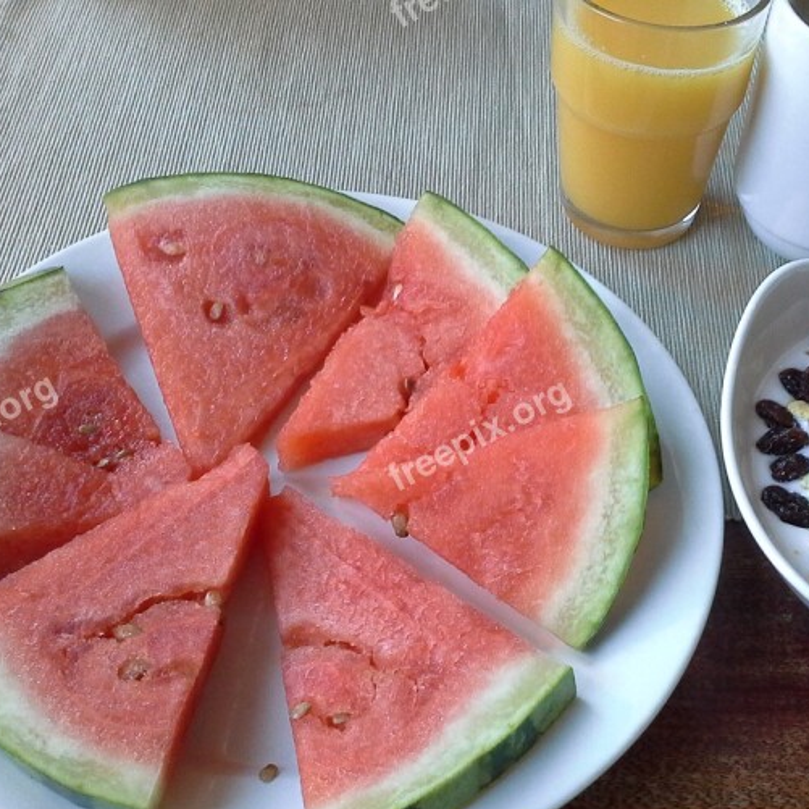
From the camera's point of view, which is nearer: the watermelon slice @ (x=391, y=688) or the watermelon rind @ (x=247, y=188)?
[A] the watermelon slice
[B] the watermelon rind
[A]
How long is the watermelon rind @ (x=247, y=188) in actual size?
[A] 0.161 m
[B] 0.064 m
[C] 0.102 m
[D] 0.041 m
[C]
